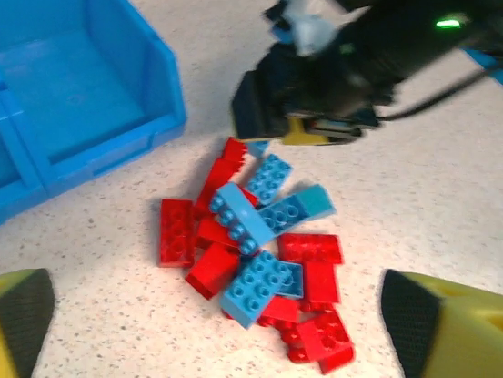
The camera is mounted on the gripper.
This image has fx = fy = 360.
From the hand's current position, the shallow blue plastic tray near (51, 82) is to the left.
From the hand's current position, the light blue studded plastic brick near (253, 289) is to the right.
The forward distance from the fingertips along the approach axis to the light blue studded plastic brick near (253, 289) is 14.8 centimetres.
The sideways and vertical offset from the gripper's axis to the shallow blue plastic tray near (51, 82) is 20.0 centimetres left and 3.7 centimetres down.
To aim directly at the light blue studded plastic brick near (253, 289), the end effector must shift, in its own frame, down.
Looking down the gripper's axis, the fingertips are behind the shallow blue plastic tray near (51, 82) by 34.6 centimetres.
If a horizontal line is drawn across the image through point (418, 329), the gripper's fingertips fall above it.
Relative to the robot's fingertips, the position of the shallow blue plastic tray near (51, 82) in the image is higher.
